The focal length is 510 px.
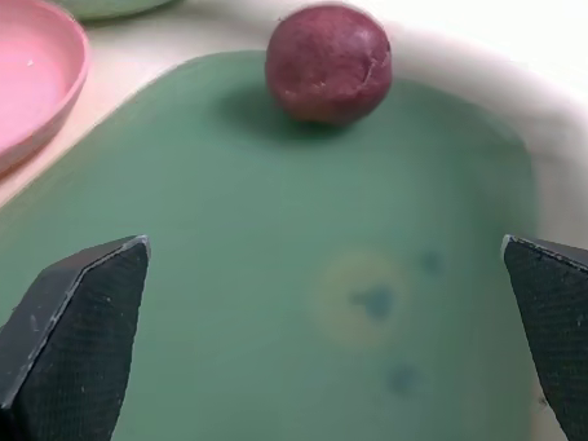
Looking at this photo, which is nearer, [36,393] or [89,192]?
[36,393]

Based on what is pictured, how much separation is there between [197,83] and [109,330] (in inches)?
9.35

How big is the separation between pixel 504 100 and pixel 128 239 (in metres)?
0.275

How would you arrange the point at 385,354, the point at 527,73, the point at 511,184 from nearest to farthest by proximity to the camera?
the point at 385,354 < the point at 511,184 < the point at 527,73

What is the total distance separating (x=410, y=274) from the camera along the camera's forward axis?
20.7 centimetres

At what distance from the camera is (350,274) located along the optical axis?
205mm

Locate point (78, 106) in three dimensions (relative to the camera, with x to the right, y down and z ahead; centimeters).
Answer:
(-12.0, -6.3, 27.8)

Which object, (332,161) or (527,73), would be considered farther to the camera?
(527,73)

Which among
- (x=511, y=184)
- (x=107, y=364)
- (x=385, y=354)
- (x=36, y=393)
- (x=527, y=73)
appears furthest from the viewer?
(x=527, y=73)

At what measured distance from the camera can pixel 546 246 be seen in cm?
9.1

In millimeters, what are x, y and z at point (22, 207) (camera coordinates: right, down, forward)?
(-121, -6, 223)

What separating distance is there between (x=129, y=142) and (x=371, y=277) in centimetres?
14.0

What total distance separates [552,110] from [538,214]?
0.098 metres

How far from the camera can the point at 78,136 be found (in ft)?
0.854

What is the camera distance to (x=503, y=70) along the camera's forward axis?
1.094ft

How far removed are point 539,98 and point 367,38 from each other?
0.432ft

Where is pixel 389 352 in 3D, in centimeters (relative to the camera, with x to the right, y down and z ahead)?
(3.4, 4.7, 18.2)

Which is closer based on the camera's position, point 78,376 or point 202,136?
point 78,376

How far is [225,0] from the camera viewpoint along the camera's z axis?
38.4 cm

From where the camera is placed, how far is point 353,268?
208mm

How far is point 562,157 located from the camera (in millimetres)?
273

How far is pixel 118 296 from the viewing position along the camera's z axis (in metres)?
0.087

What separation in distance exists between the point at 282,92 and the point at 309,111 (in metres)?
0.017
